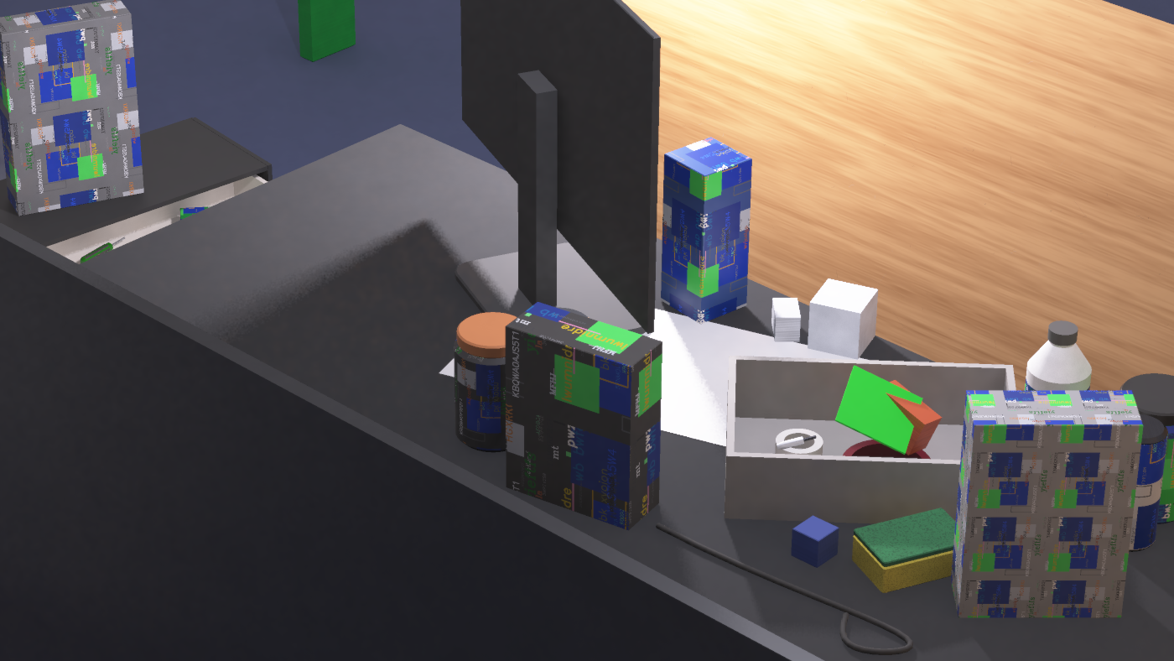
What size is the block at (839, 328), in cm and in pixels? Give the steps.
Real size ≈ 8.1 cm
Edges: (834, 354), (850, 284)
Size in the image = sqrt((850 - 834)^2 + (354 - 284)^2) = 72 px
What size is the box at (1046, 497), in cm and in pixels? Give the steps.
Real size ≈ 22.9 cm
Edges: (1037, 616), (1056, 390)
Size in the image = sqrt((1056 - 1037)^2 + (616 - 390)^2) = 227 px
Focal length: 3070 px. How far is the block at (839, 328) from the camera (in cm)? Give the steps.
Distance from the camera = focal length * real size / size in the image = 3070 * 8.1 / 72 = 345.4 cm
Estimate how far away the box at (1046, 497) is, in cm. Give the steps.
Distance from the camera = focal length * real size / size in the image = 3070 * 22.9 / 227 = 309.7 cm
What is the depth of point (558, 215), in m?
3.420
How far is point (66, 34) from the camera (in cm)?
454.0
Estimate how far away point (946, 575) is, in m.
3.031
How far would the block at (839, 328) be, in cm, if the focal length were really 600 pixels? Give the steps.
Distance from the camera = focal length * real size / size in the image = 600 * 8.1 / 72 = 67.5 cm
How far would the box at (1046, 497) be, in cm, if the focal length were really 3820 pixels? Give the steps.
Distance from the camera = focal length * real size / size in the image = 3820 * 22.9 / 227 = 385.4 cm
